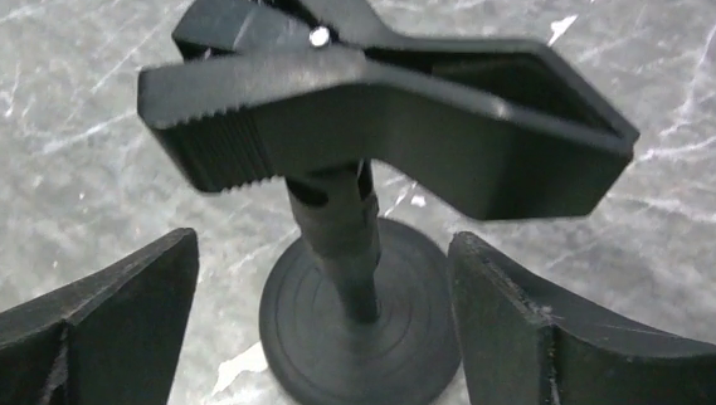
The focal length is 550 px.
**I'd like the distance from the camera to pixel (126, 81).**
370 mm

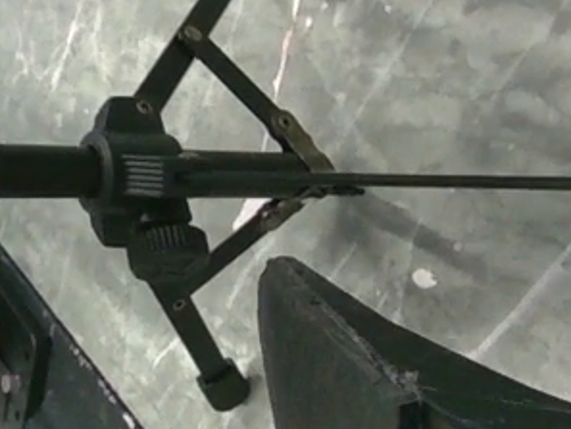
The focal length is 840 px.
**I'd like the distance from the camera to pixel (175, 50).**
260 mm

